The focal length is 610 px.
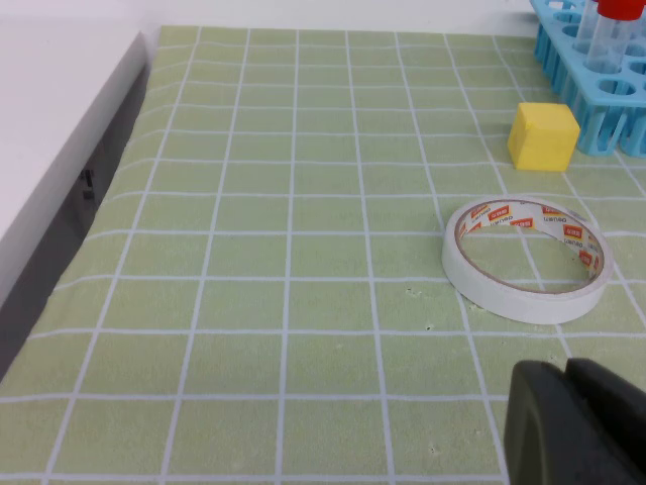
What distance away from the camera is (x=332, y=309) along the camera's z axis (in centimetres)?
34.6

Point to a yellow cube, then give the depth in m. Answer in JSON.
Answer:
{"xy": [543, 135], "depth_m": 0.441}

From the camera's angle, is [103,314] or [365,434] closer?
[365,434]

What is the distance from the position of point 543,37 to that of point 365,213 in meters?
0.310

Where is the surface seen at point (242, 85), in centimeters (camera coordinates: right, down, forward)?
(-7.5, -14.9, 56.0)

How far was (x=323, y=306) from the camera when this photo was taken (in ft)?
1.138

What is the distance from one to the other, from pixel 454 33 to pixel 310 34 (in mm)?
154

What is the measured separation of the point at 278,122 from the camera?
51.0 centimetres

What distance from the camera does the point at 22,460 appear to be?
0.270m

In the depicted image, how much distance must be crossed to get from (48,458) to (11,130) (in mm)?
304

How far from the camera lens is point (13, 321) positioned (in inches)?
16.65

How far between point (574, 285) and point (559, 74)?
256 millimetres

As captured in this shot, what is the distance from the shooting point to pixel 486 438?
11.22 inches

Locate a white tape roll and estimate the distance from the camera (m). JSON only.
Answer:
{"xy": [527, 259], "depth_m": 0.382}

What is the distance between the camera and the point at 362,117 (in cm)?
51.9

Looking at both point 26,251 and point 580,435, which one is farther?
point 26,251

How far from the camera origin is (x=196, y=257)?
0.377 metres

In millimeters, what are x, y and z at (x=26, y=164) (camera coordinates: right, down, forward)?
(-214, -61, 445)
